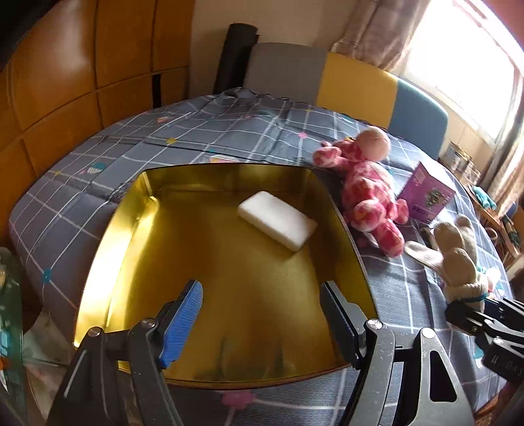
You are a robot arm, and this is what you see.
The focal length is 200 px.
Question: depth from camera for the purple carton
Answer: 306 mm.

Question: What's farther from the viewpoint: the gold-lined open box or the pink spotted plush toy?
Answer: The pink spotted plush toy.

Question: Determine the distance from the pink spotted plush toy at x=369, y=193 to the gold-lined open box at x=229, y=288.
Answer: 217 mm.

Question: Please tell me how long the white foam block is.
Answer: 97 mm.

